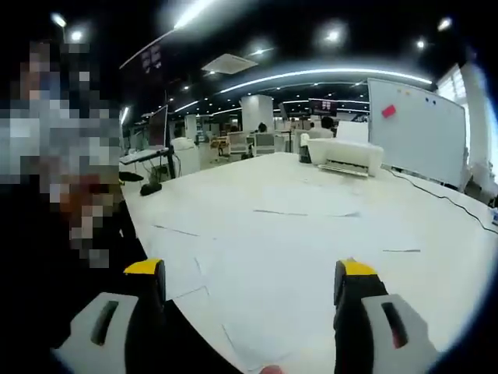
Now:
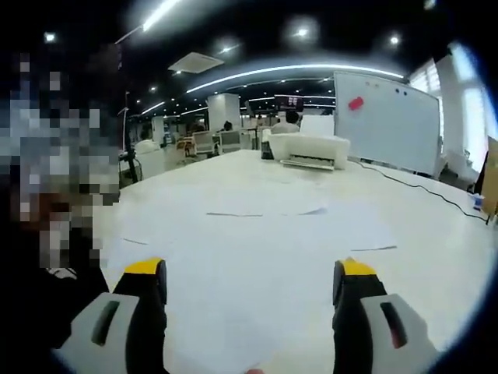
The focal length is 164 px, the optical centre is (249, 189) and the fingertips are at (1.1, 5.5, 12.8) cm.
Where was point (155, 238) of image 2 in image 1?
[195, 230]
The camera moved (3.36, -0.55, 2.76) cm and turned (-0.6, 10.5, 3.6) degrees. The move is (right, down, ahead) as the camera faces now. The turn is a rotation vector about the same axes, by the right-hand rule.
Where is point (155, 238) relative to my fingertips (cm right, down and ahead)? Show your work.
Same point in image 1: (195, 230)
Lens distortion: too large to triangulate
Estimated depth ≈ 28.7 cm
Right of the camera ≈ -19.5 cm
Down from the camera ≈ 10.1 cm
From the fingertips = (right, down, depth) - fingertips = (-19.5, 10.1, 28.7) - (1.1, 5.5, 12.8) = (-20.6, 4.6, 15.9) cm
Would closing now pinch that exact spot? no
